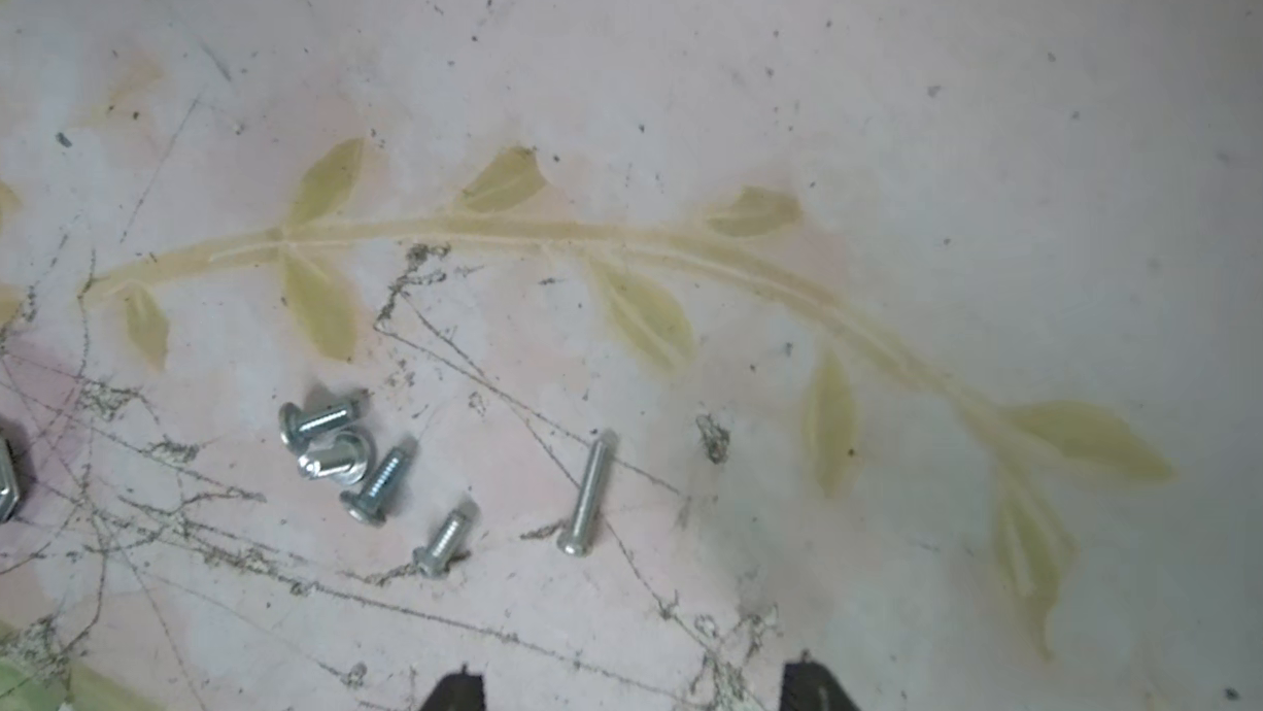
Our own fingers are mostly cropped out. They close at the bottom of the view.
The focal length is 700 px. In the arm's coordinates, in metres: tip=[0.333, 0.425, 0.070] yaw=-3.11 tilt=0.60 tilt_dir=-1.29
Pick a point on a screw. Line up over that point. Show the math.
Screw: pixel (577, 538)
Spot straight below the gripper: (670, 601)
Error right in the image ≈ -0.020 m
Error up in the image ≈ 0.012 m
Image right, in the arm's axes = (cos(yaw), sin(yaw)) = (cos(-3.11), sin(-3.11)) = (-1.000, -0.032)
Image up, in the arm's axes = (-sin(yaw), cos(yaw)) = (0.032, -1.000)
Move = error right * image right + error up * image up = -0.020 * (-1.000, -0.032) + 0.012 * (0.032, -1.000) = (0.020, -0.011) m
Target = tip + move = (0.333, 0.425) + (0.020, -0.011) = (0.353, 0.414) m
Distance to move = sqrt(0.020^2 + (-0.011)^2) = 0.023 m
Lined up before the move (within 0.02 m)? 0.023 >= 0.02, so no
